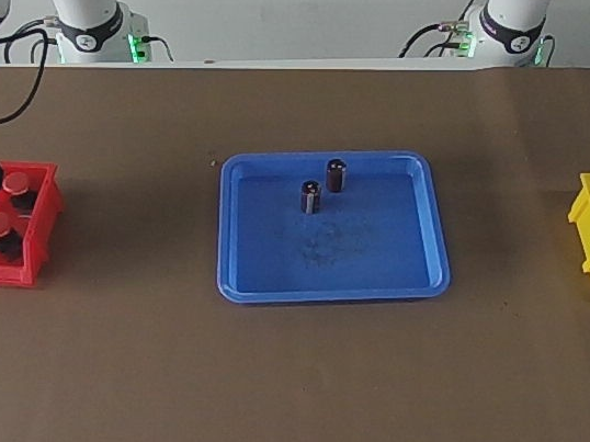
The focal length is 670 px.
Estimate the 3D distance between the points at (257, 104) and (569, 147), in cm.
54.1
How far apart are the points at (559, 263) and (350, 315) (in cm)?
32.9
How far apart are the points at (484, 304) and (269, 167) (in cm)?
39.5
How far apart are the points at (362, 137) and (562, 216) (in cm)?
34.5
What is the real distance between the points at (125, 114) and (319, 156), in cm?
35.3
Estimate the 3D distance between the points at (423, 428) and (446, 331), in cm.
14.2
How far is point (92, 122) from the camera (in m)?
1.162
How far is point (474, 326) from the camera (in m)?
0.951
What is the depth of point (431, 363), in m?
0.918
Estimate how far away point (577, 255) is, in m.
1.015
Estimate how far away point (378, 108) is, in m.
1.194
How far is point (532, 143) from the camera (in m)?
1.142
